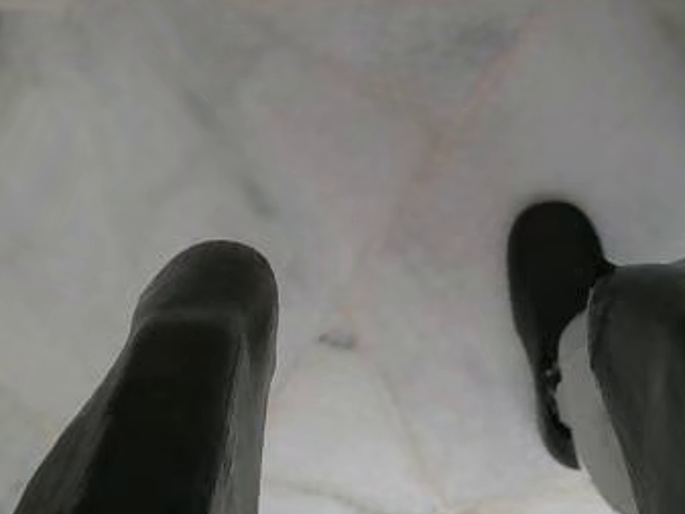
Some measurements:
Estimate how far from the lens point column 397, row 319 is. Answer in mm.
About 658 millimeters.

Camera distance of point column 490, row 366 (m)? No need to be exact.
About 0.65 meters.

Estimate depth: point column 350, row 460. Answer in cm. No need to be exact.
About 68 centimeters.

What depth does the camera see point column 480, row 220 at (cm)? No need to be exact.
About 64 centimeters.

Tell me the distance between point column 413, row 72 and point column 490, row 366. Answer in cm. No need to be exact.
About 24 centimeters.

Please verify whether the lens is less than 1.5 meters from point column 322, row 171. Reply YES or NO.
YES.

